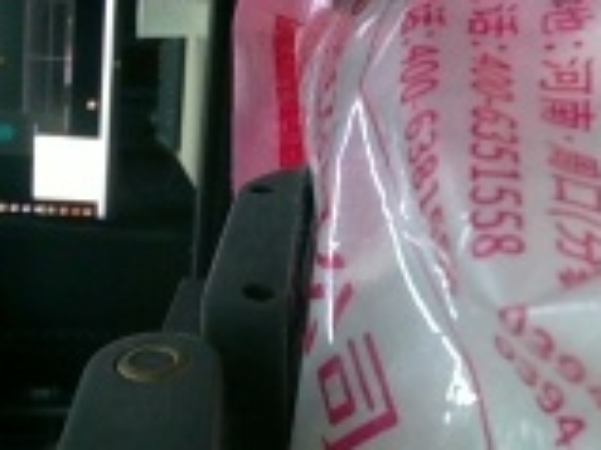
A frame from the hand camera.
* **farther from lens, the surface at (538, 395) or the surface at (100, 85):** surface at (100, 85)
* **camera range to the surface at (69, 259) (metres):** 1.7
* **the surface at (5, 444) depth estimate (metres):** 1.5
